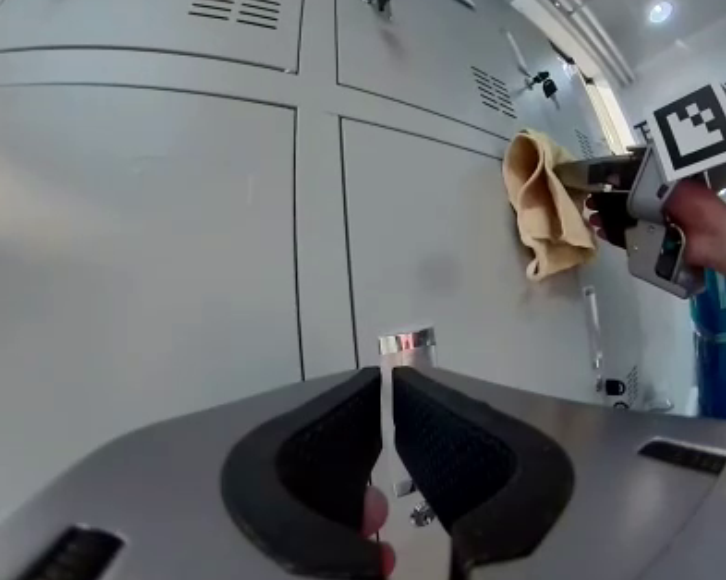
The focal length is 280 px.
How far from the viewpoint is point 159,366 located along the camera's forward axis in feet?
0.39

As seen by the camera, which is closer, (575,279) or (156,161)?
(156,161)

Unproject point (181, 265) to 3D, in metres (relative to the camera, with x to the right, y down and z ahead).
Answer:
(-0.088, -0.009, 0.124)

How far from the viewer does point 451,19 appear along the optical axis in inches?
9.71

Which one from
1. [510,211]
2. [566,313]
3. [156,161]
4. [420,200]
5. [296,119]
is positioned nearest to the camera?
[156,161]

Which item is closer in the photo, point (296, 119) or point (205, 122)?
point (205, 122)

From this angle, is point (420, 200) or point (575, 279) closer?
point (420, 200)

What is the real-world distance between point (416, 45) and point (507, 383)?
0.33 metres

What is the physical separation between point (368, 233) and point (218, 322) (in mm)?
98

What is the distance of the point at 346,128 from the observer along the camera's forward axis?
16.8 cm

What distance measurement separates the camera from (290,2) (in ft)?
0.50

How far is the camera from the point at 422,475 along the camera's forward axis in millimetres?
96

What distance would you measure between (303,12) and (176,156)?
0.17 metres

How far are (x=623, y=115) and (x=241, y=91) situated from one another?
719.4cm

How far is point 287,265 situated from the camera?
0.15m

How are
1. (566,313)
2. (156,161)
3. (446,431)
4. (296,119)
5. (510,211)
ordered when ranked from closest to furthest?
(446,431)
(156,161)
(296,119)
(510,211)
(566,313)

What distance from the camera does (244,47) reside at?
0.14 metres

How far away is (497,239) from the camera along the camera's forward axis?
0.739 feet

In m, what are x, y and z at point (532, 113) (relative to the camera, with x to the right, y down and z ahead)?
(0.240, -0.240, 0.299)

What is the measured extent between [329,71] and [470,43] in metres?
0.24

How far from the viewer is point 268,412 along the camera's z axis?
79 millimetres

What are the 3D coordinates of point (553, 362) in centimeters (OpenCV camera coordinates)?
(18.9, 8.1, 25.0)

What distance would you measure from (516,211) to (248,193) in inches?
9.25
